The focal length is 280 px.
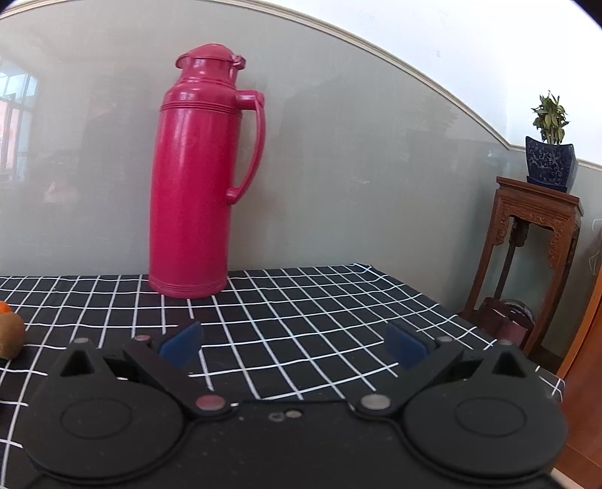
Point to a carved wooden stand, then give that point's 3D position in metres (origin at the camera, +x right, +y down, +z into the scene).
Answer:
(532, 208), at (0.728, -0.148, 0.619)

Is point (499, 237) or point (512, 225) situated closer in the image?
point (499, 237)

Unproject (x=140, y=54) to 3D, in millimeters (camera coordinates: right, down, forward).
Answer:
(-266, -349, 332)

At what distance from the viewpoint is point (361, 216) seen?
2.112 ft

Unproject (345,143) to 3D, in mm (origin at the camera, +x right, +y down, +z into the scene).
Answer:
(111, -247, 567)

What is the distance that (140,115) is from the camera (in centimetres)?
37.5

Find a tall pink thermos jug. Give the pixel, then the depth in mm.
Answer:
[196,181], 353 mm

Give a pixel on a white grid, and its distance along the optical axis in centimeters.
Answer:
(309,320), 38.1 centimeters

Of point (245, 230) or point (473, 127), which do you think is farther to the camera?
point (473, 127)

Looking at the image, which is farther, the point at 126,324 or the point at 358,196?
the point at 358,196

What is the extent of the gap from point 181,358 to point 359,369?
0.232 meters

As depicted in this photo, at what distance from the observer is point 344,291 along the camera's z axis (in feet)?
1.627

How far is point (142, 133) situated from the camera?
1.268 ft

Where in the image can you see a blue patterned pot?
(551, 158)

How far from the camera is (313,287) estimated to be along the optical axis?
19.61 inches

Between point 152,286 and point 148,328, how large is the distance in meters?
0.113

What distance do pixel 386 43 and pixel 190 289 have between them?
2.438ft

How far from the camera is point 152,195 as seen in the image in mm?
370

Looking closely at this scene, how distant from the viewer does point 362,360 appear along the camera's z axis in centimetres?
30.3

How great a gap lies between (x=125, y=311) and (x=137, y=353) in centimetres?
30.2

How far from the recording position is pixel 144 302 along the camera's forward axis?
350 millimetres
